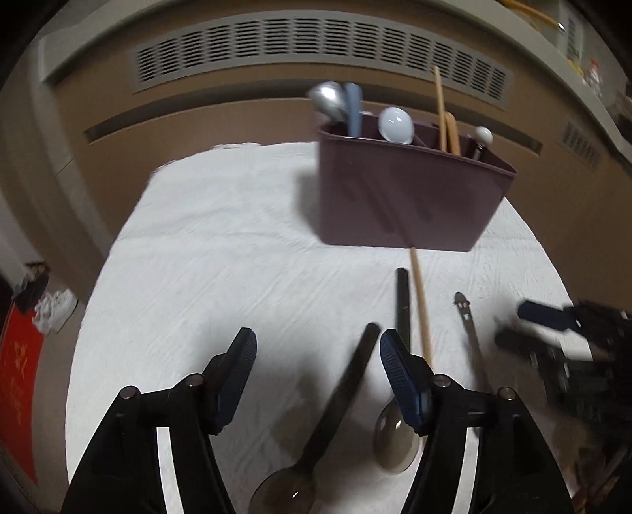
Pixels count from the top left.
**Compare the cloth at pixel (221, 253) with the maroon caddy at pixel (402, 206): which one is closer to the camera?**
The maroon caddy.

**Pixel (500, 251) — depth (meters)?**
Approximately 0.238 m.

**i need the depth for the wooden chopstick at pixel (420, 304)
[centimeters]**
Approximately 19.1 cm.

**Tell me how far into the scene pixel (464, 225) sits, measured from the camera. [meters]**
Approximately 0.193 m.

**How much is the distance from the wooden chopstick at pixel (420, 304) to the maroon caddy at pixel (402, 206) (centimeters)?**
Approximately 8.3 cm.

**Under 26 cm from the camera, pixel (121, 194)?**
No.

